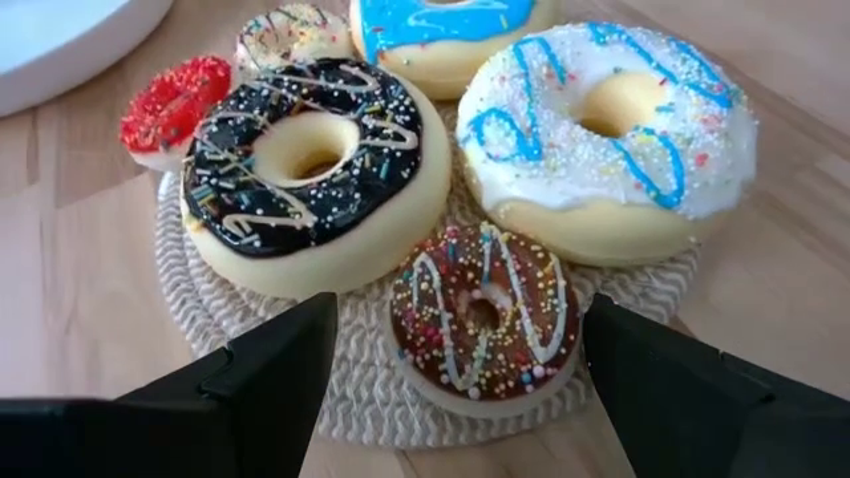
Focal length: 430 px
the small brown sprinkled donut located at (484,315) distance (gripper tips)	1.0 cm.
